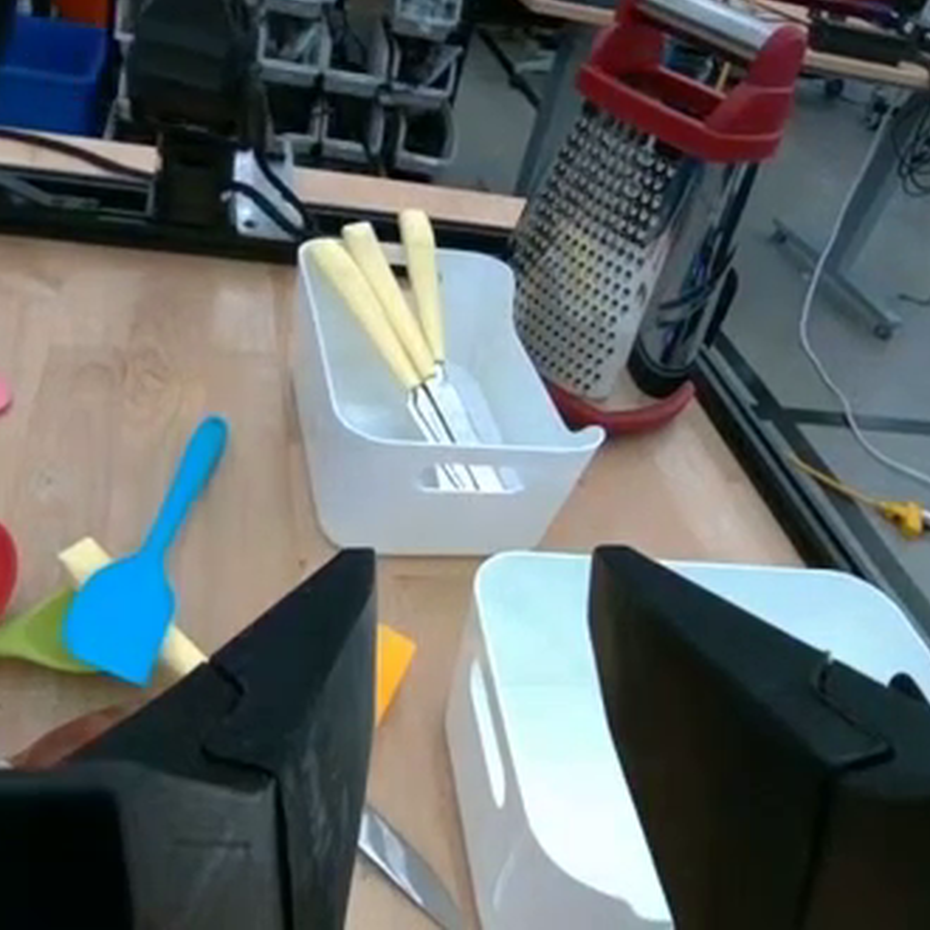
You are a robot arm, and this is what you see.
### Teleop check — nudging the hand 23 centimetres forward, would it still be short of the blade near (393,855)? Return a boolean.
false

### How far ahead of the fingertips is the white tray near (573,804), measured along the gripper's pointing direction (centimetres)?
Something like 20.2 centimetres.

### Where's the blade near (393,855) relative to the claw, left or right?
Left, I think.

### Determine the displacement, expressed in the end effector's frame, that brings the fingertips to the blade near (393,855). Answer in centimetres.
The gripper should go 1.1 centimetres left, 21.4 centimetres down and 16.7 centimetres forward.

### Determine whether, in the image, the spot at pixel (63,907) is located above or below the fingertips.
The spot at pixel (63,907) appears below the fingertips in the image.

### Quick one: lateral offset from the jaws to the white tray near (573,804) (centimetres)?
It comes to 6.4 centimetres right.

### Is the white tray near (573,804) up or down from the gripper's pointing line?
Move down.

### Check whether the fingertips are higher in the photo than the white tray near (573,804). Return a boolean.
True.

